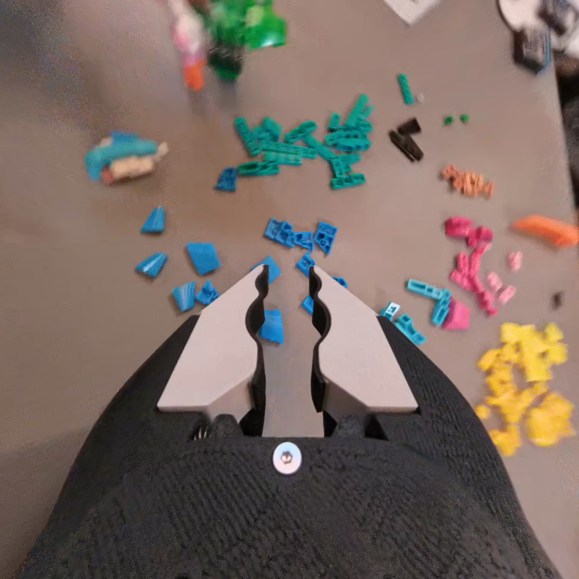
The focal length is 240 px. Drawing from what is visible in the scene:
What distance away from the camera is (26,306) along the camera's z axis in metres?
0.147

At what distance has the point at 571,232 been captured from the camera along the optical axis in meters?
0.247

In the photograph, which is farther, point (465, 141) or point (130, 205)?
point (465, 141)

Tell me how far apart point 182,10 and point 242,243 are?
0.142 m

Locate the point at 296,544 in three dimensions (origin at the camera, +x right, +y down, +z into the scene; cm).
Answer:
(0.1, 4.2, 4.0)

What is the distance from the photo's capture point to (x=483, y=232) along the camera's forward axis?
9.04 inches

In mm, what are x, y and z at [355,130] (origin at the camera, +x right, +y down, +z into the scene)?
(59, -142, 218)

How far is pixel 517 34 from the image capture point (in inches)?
11.66

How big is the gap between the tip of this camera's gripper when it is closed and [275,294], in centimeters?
3.7

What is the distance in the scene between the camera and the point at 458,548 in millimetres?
39

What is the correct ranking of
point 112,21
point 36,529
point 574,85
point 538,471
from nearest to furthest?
point 36,529, point 112,21, point 538,471, point 574,85

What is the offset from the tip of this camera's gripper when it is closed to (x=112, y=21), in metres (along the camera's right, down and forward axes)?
(-0.134, -0.191, 0.032)

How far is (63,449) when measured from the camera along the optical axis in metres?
0.141

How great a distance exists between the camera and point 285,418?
0.171m

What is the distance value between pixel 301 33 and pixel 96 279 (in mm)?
277

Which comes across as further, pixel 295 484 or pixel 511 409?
pixel 511 409

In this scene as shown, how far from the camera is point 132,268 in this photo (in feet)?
0.536

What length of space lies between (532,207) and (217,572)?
14.95 inches

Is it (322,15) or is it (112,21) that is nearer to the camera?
(112,21)

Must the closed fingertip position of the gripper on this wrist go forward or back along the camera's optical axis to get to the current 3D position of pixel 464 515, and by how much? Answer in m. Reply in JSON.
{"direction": "back", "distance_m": 0.111}

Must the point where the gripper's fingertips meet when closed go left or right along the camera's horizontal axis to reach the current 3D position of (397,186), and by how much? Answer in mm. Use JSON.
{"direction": "right", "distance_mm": 100}

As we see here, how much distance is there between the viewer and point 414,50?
0.258 meters

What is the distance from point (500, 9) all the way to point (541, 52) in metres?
0.078

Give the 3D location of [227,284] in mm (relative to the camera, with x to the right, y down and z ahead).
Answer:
(-45, -4, 177)

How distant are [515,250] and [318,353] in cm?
28.5

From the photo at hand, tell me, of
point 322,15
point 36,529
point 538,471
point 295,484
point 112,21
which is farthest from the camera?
point 322,15

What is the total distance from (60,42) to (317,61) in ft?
0.657
